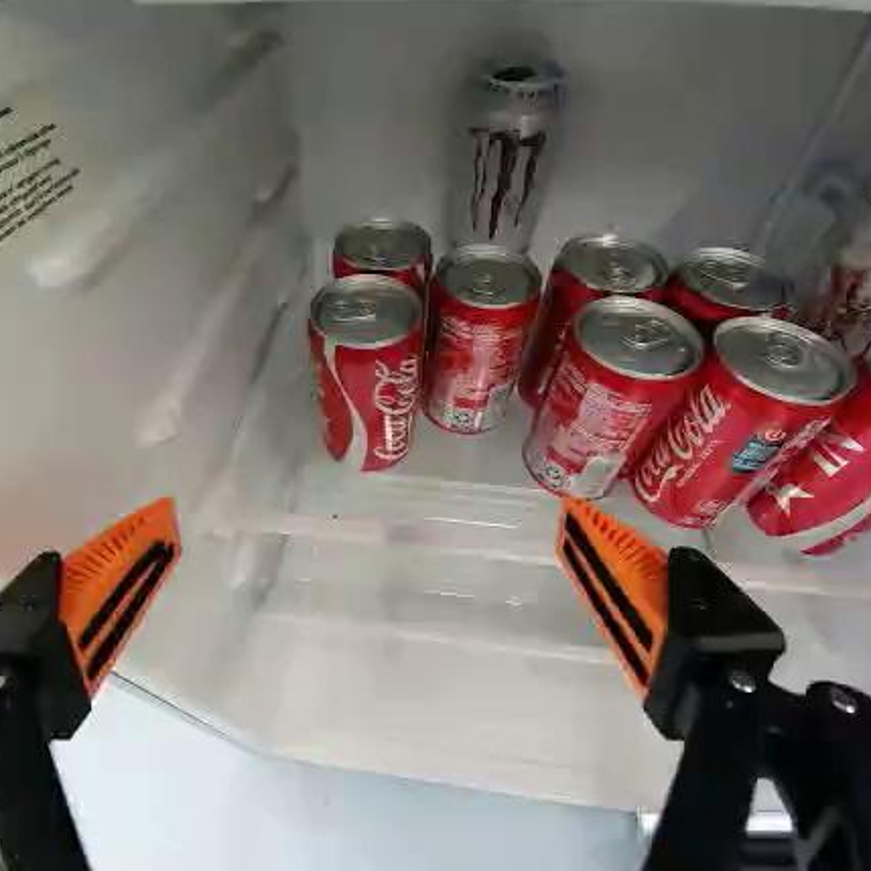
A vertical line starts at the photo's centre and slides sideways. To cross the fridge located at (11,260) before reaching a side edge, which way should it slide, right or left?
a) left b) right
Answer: a
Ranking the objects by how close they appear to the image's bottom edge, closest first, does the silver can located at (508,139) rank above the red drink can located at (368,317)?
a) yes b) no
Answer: b
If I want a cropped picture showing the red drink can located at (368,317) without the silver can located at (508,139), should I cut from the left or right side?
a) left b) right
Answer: b
